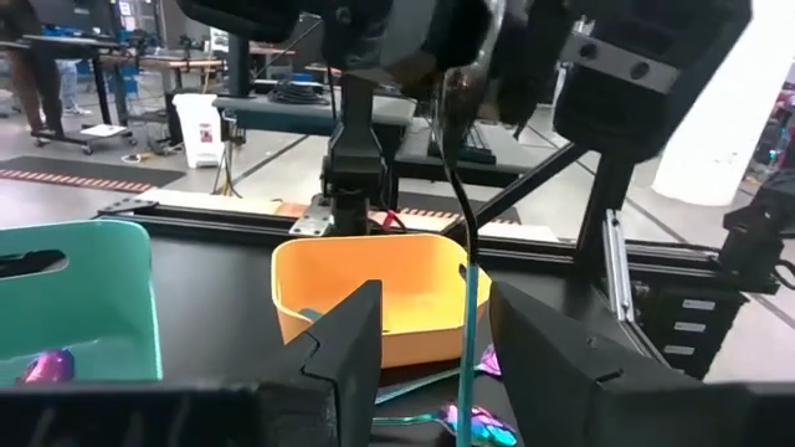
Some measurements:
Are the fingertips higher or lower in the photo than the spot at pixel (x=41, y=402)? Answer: Higher
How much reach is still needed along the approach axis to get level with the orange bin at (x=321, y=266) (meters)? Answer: 0.306 meters
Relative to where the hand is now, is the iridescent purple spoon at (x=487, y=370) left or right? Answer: Right
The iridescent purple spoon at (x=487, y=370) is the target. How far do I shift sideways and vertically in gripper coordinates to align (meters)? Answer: Right by 0.071 meters; down by 0.203 meters
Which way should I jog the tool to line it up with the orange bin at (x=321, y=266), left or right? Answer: Left
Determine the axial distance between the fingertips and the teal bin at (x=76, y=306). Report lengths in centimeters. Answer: 20.7 centimeters
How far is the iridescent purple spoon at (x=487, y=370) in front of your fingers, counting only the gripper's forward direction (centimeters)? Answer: 21.6 centimeters
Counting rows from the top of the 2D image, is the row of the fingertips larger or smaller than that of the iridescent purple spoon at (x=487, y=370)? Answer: Smaller
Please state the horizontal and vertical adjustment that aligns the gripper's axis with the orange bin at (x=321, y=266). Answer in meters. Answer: Left by 0.099 meters; down by 0.137 meters
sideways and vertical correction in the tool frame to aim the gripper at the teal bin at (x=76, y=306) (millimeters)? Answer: Left by 296 millimeters; down by 129 millimeters
